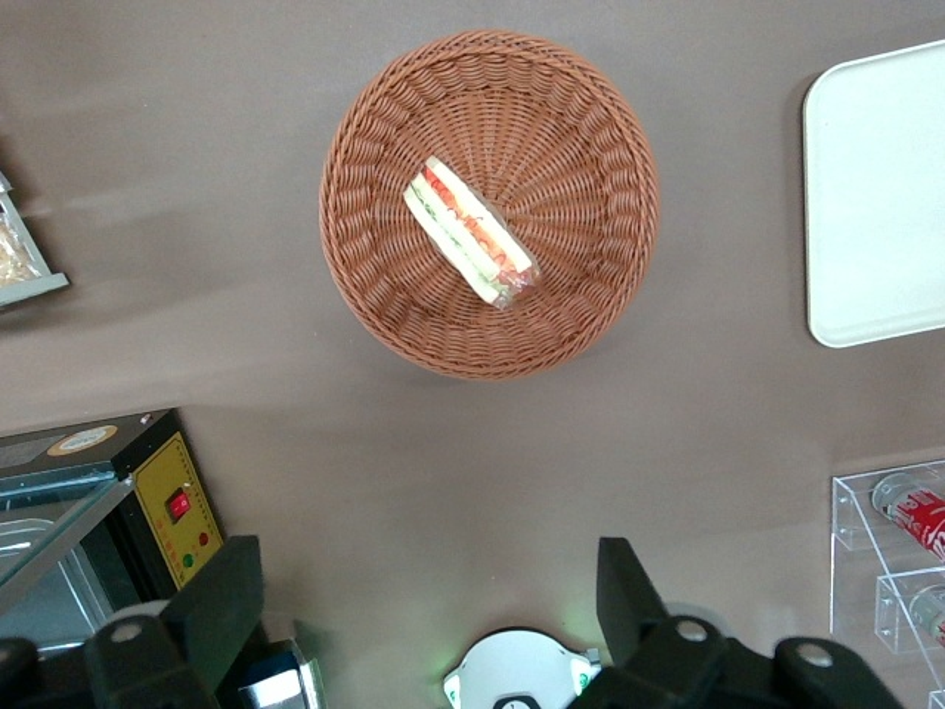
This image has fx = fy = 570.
Operator: Distance from the jaw tips to the sandwich at (x=468, y=234) along the approach axis? Answer in a sentence.
Robot: The forward distance from the fingertips along the approach axis to the sandwich at (x=468, y=234) is 31.5 centimetres.
Operator: Should the TCP slide left or right to align with the round reddish-brown basket at (x=591, y=294)? Answer in a sentence.
Robot: The round reddish-brown basket at (x=591, y=294) is positioned to the gripper's right.
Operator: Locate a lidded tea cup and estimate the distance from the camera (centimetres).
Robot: I can't tell, because I don't see any lidded tea cup.
